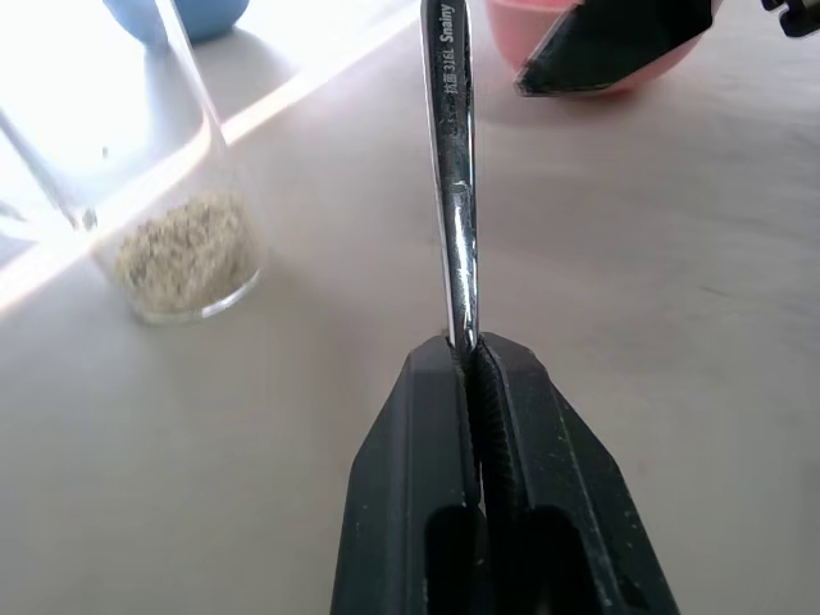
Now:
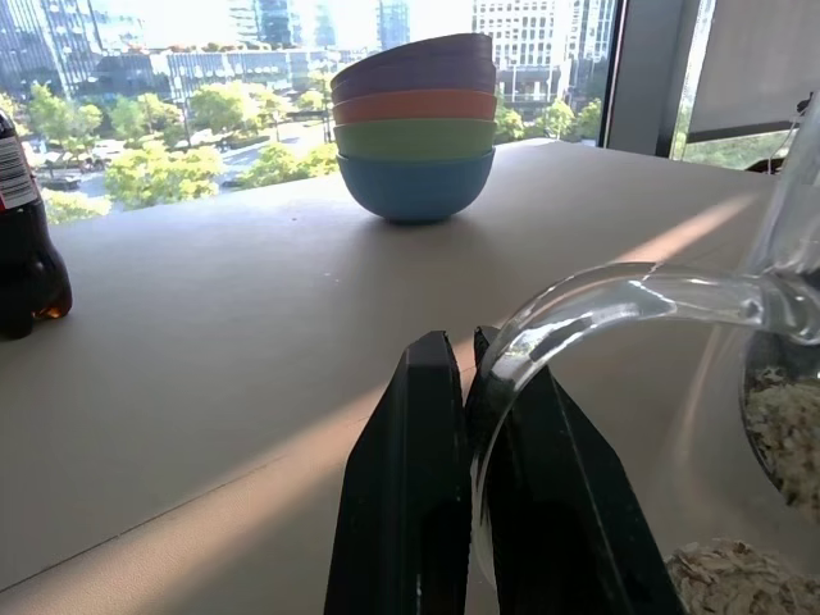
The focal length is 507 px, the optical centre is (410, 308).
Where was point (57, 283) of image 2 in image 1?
out of view
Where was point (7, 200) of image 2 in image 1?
out of view
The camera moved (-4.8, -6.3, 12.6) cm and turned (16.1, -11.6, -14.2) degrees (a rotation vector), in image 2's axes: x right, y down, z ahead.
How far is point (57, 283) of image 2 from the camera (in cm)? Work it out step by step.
Same point in image 1: out of view, so can't triangulate
Estimated depth ≈ 23.7 cm
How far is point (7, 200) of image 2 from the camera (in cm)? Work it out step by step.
Same point in image 1: out of view, so can't triangulate
Estimated depth ≈ 21.6 cm
